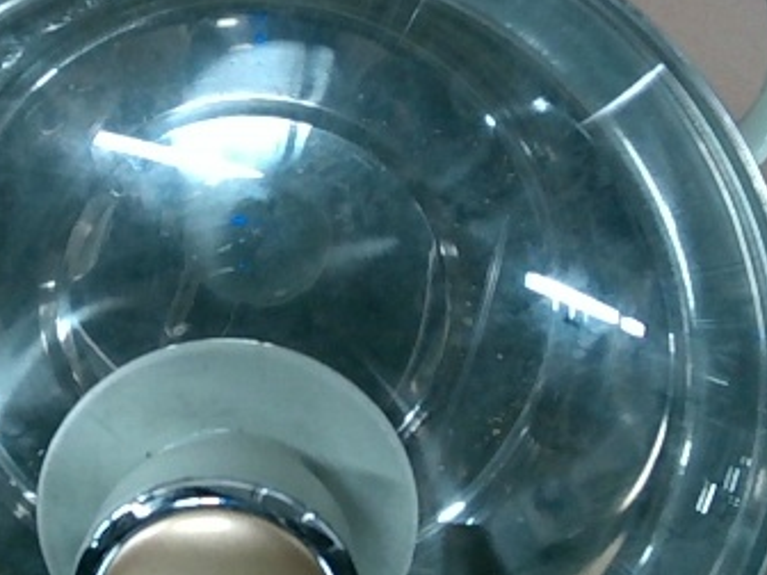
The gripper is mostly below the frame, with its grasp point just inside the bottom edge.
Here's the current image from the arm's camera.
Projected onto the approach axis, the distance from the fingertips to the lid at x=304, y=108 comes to 1 centimetre.
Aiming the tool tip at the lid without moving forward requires 2 centimetres to the right and 8 centimetres up.
